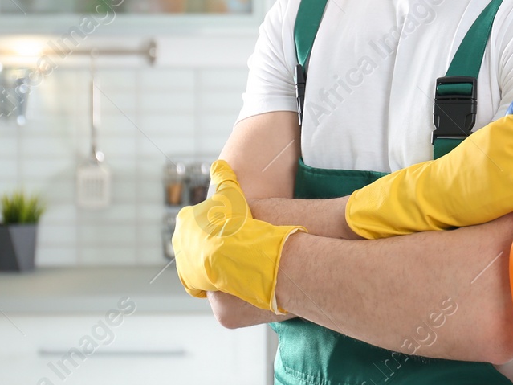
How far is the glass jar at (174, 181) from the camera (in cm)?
251.0
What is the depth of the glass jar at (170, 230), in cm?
251.8
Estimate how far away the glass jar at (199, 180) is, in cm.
246.7
